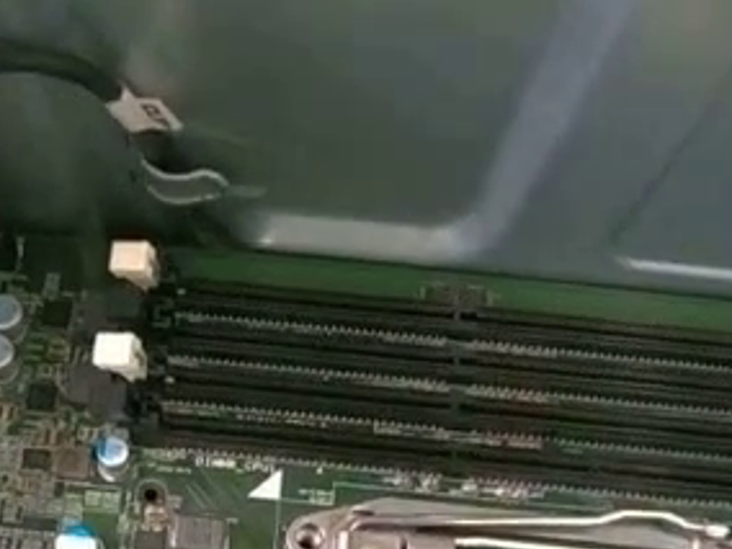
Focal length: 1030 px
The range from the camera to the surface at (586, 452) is 8.5 inches.
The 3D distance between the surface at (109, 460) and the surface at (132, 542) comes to 0.7 inches.
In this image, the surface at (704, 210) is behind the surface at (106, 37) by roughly 1.5 inches.
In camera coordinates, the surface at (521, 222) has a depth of 8.5 inches.
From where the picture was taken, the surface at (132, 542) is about 7.6 inches away.
